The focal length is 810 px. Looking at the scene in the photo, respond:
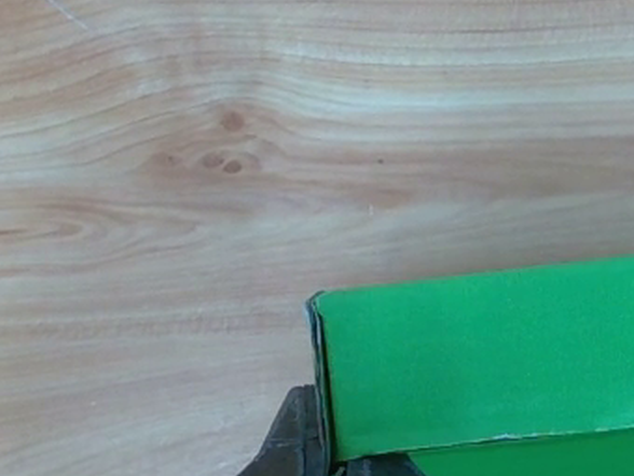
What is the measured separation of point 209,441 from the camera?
185 mm

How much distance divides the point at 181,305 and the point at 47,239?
3.7cm

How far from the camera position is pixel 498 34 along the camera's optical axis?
7.83 inches

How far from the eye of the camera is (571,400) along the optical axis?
0.341ft

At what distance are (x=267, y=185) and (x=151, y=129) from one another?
32mm

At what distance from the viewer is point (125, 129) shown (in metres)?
0.20

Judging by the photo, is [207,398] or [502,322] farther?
[207,398]

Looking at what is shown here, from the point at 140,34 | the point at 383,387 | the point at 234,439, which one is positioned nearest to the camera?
the point at 383,387

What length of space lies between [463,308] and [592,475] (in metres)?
0.09

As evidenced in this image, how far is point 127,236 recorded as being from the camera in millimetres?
197

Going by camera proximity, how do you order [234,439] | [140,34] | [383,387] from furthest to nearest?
[140,34] > [234,439] > [383,387]

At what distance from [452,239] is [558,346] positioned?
0.09 meters

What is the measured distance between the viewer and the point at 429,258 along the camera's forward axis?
18.9 cm

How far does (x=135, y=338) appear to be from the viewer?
0.19m

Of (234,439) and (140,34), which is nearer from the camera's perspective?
(234,439)

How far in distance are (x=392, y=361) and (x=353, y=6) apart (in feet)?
0.40

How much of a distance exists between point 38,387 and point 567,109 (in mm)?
142

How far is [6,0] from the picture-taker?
0.21 metres

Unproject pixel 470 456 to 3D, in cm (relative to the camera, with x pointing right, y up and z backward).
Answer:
(3.5, -4.9, -17.6)

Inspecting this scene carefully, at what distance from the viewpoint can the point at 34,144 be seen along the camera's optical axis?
20.4cm

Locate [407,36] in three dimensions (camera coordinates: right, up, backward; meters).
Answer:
(0.022, 0.049, -0.201)

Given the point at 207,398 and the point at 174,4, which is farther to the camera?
the point at 174,4

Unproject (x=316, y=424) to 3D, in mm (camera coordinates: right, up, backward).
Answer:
(0, -28, -120)
